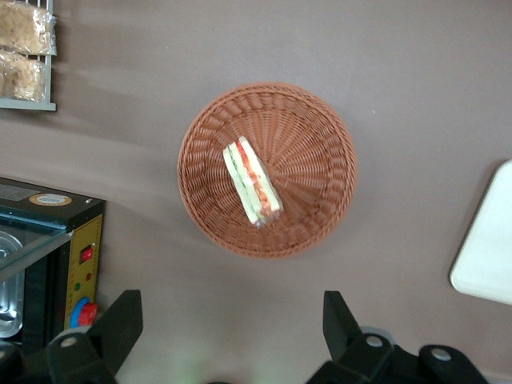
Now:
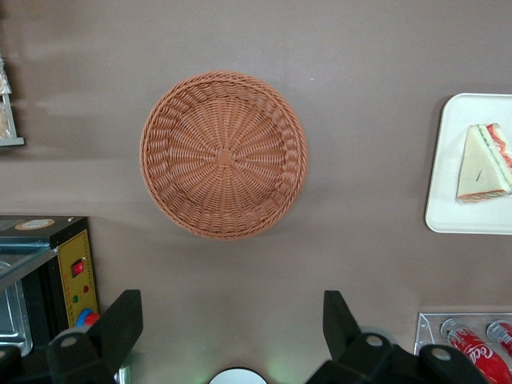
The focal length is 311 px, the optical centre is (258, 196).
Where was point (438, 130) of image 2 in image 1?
[485, 190]
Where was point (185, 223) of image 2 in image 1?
[210, 231]
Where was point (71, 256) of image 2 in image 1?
[83, 241]
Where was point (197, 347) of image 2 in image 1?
[188, 355]
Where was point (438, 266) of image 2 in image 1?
[450, 323]
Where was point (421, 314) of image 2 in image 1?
hidden
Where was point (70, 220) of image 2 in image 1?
[87, 202]
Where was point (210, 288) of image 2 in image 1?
[216, 299]
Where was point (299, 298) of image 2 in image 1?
[304, 327]
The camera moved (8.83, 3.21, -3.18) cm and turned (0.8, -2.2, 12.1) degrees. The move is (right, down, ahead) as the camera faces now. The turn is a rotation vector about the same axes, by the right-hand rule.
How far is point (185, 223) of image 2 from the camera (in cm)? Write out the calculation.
In image 1: (210, 231)
Lens distortion: small
With the camera's turn undone = (210, 231) rotated by (-0.8, 2.2, -12.1) degrees = (231, 243)
Shift in x = 231 - 185 = 46 px
Pixels from centre = 231 - 258 = -27 px
Depth = (focal length * move right - pixels from centre * move ahead) / shift = (311 * 8.83 - (-27) * (-3.18)) / 46 = (2746.13 - 85.86) / 46 = 2660.27 / 46 = 57.8 cm
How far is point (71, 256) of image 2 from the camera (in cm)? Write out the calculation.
In image 1: (83, 241)
Lens distortion: small
With the camera's turn undone = (83, 241) rotated by (-0.8, 2.2, -12.1) degrees = (111, 278)
Shift in x = 111 - 71 = 40 px
Pixels from centre = 111 - 258 = -147 px
Depth = (focal length * move right - pixels from centre * move ahead) / shift = (311 * 8.83 - (-147) * (-3.18)) / 40 = (2746.13 - 467.46) / 40 = 2278.67 / 40 = 57.0 cm
